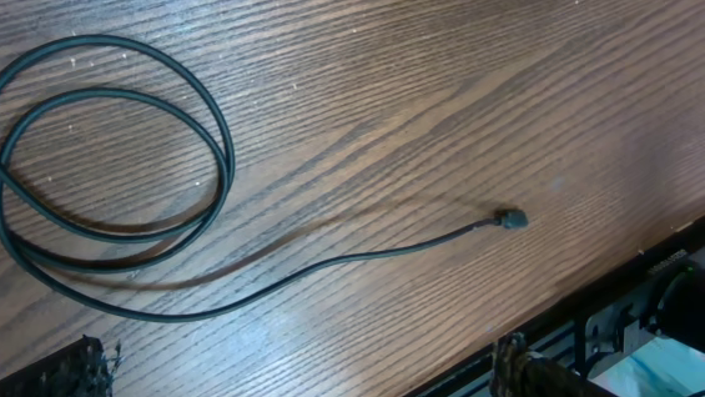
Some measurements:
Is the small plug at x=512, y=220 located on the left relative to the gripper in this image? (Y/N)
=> N
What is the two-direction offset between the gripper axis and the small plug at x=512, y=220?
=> 14.2 cm to the right and 5.2 cm down
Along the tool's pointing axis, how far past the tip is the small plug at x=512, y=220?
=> 17.9 cm
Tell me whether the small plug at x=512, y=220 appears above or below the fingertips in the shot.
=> above
